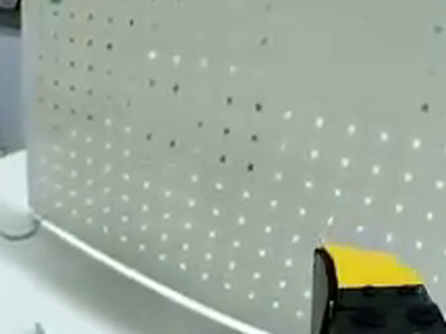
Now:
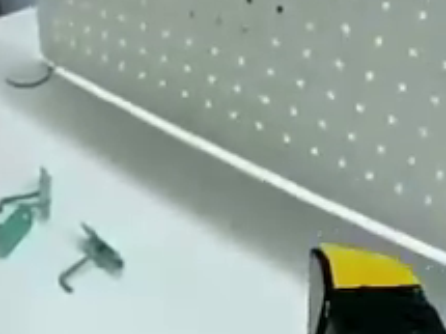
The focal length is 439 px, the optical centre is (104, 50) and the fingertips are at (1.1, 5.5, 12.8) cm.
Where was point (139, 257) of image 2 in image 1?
out of view
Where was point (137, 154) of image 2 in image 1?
[128, 314]
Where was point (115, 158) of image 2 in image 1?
[105, 316]
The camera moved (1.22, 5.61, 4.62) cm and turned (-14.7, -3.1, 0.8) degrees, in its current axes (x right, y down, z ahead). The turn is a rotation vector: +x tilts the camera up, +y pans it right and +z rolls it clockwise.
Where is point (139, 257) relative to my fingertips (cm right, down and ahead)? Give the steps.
In image 1: out of view, so can't triangulate
Estimated depth ≈ 28.5 cm
Right of the camera ≈ 2.4 cm
Down from the camera ≈ 14.6 cm
From the fingertips = (right, down, depth) - fingertips = (2.4, 14.6, 28.5) - (1.1, 5.5, 12.8) = (1.3, 9.1, 15.7) cm
Is that point where the fingertips would close? no
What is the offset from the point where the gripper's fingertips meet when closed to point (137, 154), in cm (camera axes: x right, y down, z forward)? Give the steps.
In image 1: (128, 314)
Lens distortion: too large to triangulate
Estimated depth ≈ 39.2 cm
Right of the camera ≈ 3.0 cm
Down from the camera ≈ 9.5 cm
From the fingertips = (right, down, depth) - fingertips = (3.0, 9.5, 39.2) - (1.1, 5.5, 12.8) = (1.9, 4.0, 26.4) cm
Is that point where the fingertips would close? no
